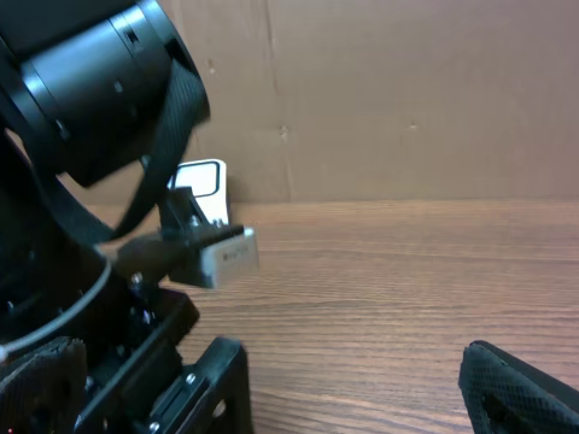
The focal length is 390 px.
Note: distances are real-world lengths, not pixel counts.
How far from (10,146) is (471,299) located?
1.277 ft

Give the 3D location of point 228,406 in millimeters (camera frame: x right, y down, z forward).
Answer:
(-28, 87, 178)

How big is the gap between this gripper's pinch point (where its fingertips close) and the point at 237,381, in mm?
89

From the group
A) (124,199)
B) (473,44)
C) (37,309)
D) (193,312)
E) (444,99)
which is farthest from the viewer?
(124,199)

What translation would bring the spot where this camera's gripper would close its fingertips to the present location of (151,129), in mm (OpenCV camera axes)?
(-48, -67, 50)

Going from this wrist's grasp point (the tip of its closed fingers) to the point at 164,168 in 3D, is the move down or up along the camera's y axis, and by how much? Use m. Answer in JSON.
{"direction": "up", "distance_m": 0.053}

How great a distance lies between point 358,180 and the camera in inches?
24.17

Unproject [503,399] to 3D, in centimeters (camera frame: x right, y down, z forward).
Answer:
(4.3, 3.7, 7.9)

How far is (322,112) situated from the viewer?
58.1 cm

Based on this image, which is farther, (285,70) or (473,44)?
(285,70)

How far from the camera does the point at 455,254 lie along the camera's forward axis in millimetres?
460

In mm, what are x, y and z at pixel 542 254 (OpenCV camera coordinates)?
(280, 42, 441)

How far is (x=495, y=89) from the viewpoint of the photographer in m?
0.517

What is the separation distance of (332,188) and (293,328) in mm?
302

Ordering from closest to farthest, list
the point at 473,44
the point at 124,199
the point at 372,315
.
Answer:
the point at 372,315, the point at 473,44, the point at 124,199

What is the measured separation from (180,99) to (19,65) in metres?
0.051

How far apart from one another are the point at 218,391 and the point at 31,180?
0.110m

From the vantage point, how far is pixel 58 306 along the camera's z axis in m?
0.145

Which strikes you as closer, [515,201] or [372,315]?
[372,315]

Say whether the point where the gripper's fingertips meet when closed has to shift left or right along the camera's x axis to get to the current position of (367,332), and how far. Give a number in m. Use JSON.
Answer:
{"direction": "right", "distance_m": 0.075}

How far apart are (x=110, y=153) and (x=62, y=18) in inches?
1.79

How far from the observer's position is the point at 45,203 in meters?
0.143

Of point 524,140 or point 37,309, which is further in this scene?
point 524,140

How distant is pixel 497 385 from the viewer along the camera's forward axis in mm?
81

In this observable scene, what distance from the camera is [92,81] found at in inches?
4.92

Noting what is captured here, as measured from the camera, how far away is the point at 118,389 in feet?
0.456

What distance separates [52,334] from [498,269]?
1.390 feet
